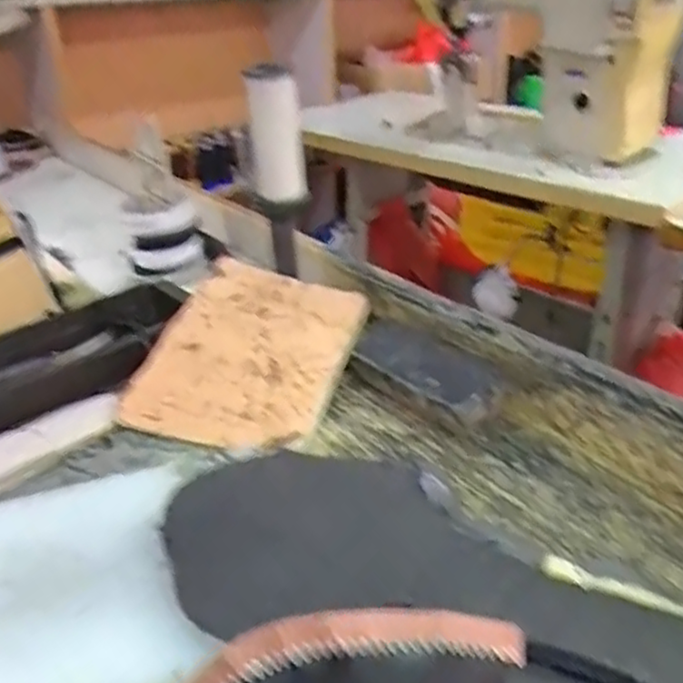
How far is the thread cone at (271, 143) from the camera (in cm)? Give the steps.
Endpoints: (268, 63), (283, 205)
Physical span ≈ 15.6 cm
Apparent span = √((283 - 268)² + (205 - 63)²) = 143 px
Focal length ≈ 710 px
Depth = focal length · physical span / apparent span = 710 · 15.6 / 143 = 77.5 cm
